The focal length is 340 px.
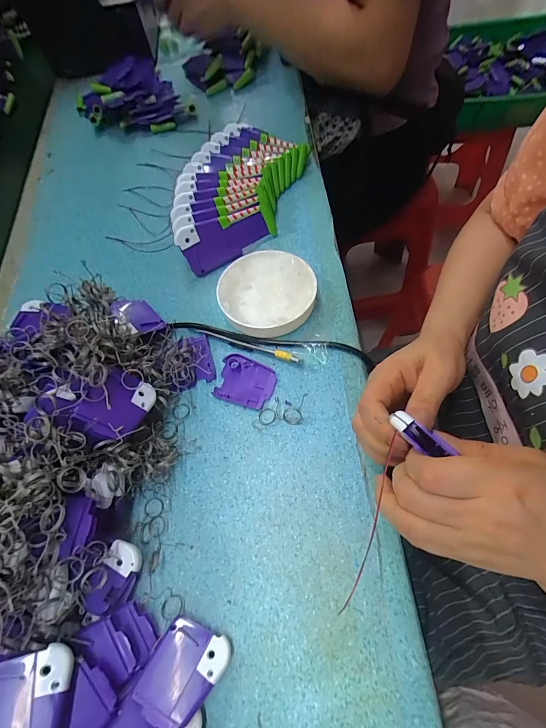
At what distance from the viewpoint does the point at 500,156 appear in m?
1.114

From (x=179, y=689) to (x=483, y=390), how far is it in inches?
13.45

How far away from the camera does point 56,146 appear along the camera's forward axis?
2.021ft

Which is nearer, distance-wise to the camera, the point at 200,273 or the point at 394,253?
the point at 200,273

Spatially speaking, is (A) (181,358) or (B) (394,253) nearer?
(A) (181,358)

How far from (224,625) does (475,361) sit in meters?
0.313

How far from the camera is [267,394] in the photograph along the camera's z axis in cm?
34.3

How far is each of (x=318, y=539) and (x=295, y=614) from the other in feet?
0.197

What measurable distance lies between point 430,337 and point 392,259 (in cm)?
122.8

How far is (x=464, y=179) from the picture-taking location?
148.1 cm

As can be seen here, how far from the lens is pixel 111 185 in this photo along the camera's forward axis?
542 millimetres

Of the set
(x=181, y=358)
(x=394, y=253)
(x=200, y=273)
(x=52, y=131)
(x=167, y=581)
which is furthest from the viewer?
(x=394, y=253)

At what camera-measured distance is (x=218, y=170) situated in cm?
46.8

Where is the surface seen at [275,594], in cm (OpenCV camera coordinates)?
(0.3, 19.2, 25.3)

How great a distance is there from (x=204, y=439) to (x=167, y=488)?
5.7 centimetres

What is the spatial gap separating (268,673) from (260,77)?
0.814 m

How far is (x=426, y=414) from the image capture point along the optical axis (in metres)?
0.235

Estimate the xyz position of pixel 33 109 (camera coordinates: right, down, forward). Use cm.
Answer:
(-43.6, -45.2, 72.0)

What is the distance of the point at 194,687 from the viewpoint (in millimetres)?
212

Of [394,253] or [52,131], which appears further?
[394,253]

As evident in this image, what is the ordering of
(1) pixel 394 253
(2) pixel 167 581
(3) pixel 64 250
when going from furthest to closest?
1. (1) pixel 394 253
2. (3) pixel 64 250
3. (2) pixel 167 581

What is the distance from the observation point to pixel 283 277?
38.2cm

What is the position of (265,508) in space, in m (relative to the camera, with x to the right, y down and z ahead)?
(-0.005, 0.134, 0.289)
